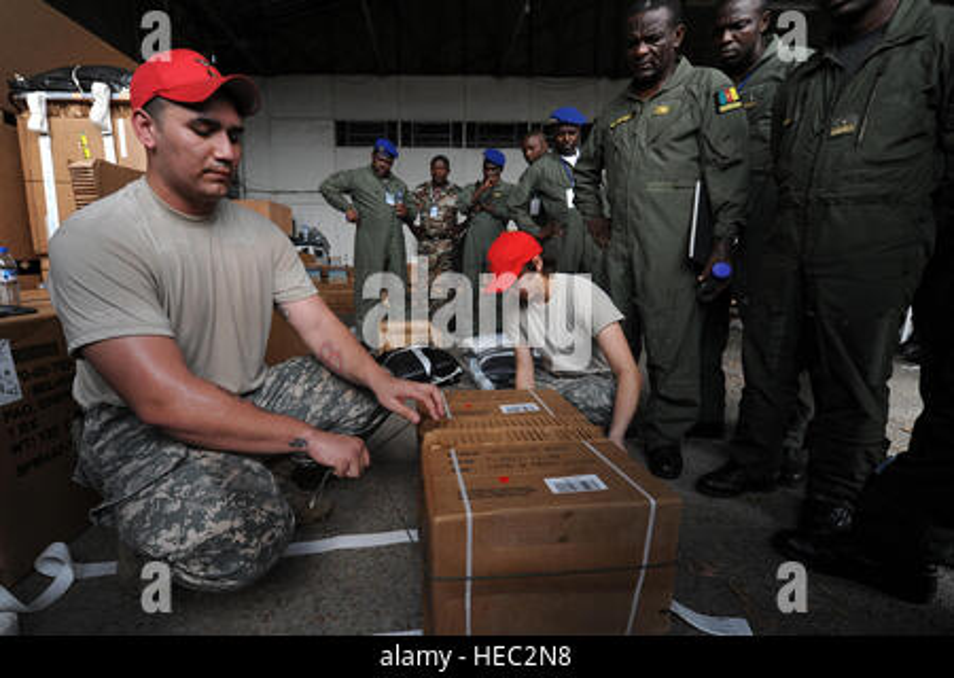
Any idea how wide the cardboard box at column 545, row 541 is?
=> 35.9 centimetres
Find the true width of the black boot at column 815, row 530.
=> 9.0 centimetres
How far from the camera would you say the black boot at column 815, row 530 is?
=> 120.9 centimetres
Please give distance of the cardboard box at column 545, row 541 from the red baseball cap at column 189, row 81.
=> 98.8 centimetres
